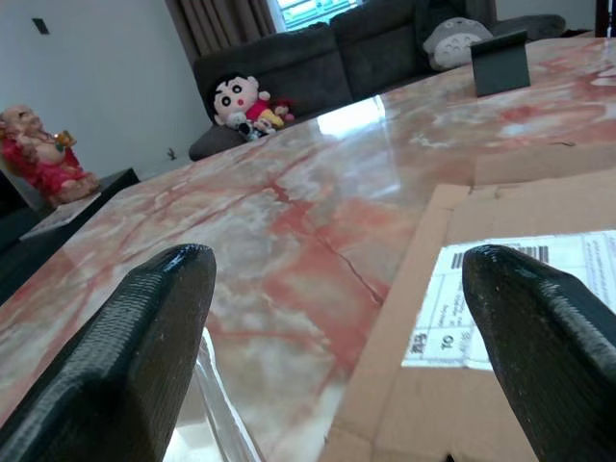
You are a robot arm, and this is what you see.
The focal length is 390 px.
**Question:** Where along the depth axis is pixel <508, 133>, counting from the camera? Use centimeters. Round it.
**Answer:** 40

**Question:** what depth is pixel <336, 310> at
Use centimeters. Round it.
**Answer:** 25

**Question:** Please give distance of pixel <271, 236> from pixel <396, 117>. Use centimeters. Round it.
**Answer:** 32

